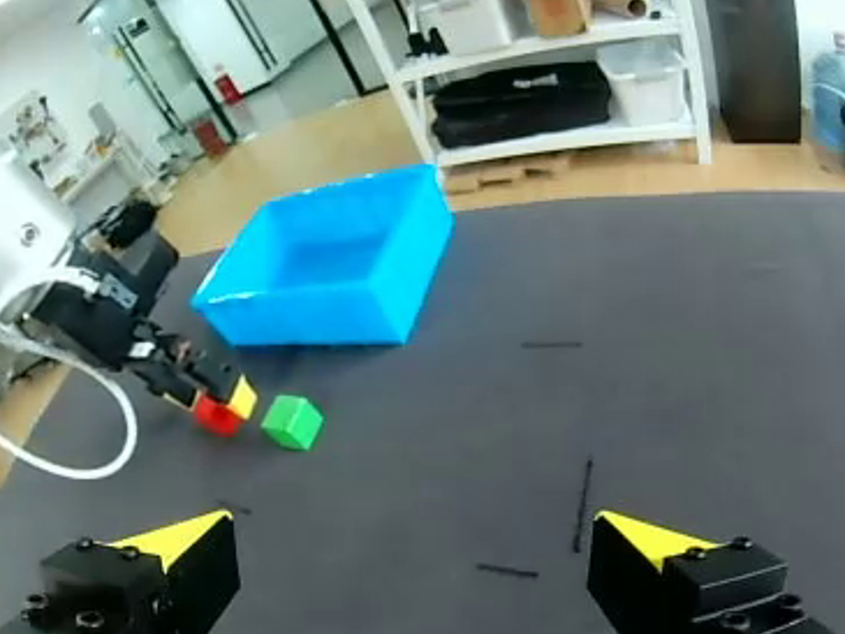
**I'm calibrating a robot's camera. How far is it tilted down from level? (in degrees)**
40

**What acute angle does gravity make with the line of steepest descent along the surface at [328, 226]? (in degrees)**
6

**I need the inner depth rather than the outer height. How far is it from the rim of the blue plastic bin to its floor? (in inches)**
3

